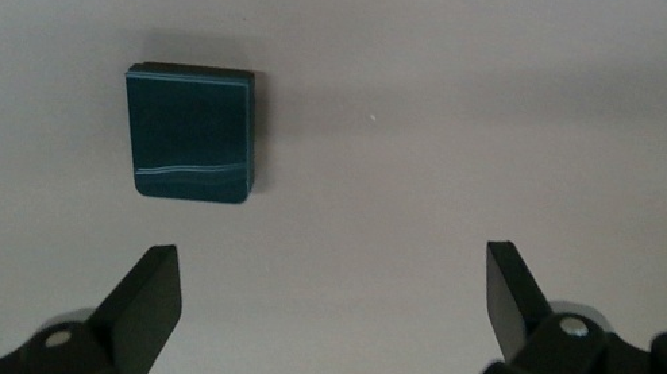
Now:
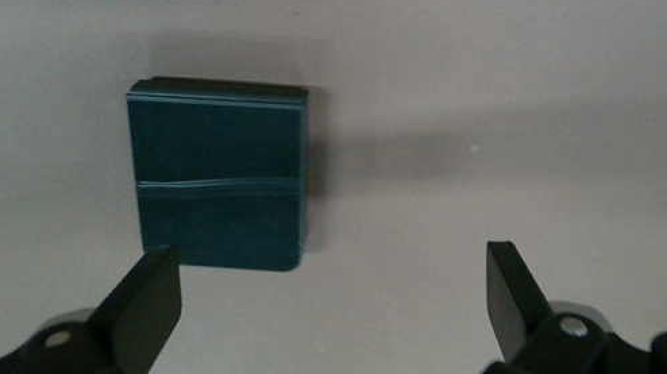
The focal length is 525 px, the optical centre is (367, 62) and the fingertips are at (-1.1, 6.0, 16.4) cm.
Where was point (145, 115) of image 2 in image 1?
[140, 89]
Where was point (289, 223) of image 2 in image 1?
[240, 168]
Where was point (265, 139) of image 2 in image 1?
[225, 108]
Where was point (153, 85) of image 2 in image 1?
[145, 68]
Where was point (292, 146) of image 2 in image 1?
[241, 113]
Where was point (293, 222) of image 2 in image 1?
[243, 167]
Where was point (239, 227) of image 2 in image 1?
[204, 171]
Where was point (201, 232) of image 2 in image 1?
[177, 174]
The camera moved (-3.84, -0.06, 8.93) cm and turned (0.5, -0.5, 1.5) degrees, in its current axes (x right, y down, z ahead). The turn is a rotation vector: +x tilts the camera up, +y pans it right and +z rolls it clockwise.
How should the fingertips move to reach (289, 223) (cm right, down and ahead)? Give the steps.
Match in image 1: (240, 168)
Lens distortion: small
With the camera's turn undone = (240, 168) rotated by (-0.5, 0.5, -1.5) degrees = (247, 176)
Shift in y = 176 - 223 = -47 px
Pixels from centre = 176 - 62 = 114 px
Depth = (focal length · move down - pixels from centre · move ahead) / shift = (525 · (-0.06) - 114 · 8.93) / (-47) = (-31.5 - 1018.02) / (-47) = -1049.52 / (-47) = 22.3 cm
Right of the camera = (x - centre x) · depth / focal length = (289 - 367) · 22.3 / 525 = -3.3 cm
Down from the camera = (y - centre y) · depth / focal length = (223 - 62) · 22.3 / 525 = 6.8 cm
Offset = (right, down, depth) - fingertips = (-3.3, 6.8, 22.3) - (-1.1, 6.0, 16.4) = (-2.2, 0.8, 5.9) cm
Between the fingers? no
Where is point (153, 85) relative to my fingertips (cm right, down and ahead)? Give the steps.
Match in image 1: (145, 68)
Lens distortion: small
With the camera's turn undone = (145, 68) rotated by (-0.5, 0.5, -1.5) degrees = (151, 78)
Shift in y = 78 - 85 = -7 px, too small to triangulate
Estimated depth ≈ 21.1 cm
Right of the camera = (x - centre x) · depth / focal length = (153 - 367) · 21.1 / 525 = -8.6 cm
Down from the camera = (y - centre y) · depth / focal length = (85 - 62) · 21.1 / 525 = 0.9 cm
Offset = (right, down, depth) - fingertips = (-8.6, 0.9, 21.1) - (-1.1, 6.0, 16.4) = (-7.5, -5.1, 4.7) cm
Between the fingers? no
